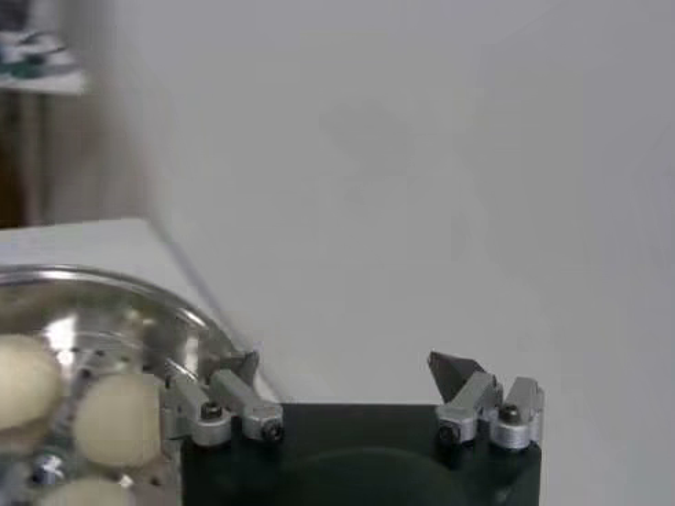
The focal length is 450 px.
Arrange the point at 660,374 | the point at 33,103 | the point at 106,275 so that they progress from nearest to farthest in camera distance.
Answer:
the point at 660,374, the point at 106,275, the point at 33,103

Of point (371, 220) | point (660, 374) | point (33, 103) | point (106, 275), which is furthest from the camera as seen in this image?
point (33, 103)

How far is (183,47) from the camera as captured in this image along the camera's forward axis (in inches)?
27.51

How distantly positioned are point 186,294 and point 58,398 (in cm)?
36.9

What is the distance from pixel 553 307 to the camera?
0.34 metres

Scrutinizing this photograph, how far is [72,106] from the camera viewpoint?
3.770 ft

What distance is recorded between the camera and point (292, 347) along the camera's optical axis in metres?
0.59

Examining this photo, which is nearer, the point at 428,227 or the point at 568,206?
the point at 568,206

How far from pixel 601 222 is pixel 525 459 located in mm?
227

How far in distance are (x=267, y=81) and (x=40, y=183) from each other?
51.67 inches

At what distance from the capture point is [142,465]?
0.33 m

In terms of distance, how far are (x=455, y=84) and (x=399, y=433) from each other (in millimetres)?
310

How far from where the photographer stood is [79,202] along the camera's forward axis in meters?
1.22

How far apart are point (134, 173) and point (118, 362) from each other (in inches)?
24.38

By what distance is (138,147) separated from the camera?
2.876ft

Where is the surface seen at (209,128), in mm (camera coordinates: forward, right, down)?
(673, -193, -187)

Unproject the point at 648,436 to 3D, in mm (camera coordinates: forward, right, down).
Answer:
(309, 211, 125)

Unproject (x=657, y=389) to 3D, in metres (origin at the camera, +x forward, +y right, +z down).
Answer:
(0.300, 0.211, 0.090)

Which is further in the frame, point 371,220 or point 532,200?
point 371,220

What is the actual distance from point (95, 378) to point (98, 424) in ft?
0.25

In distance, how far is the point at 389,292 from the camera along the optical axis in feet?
1.50

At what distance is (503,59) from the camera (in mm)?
343
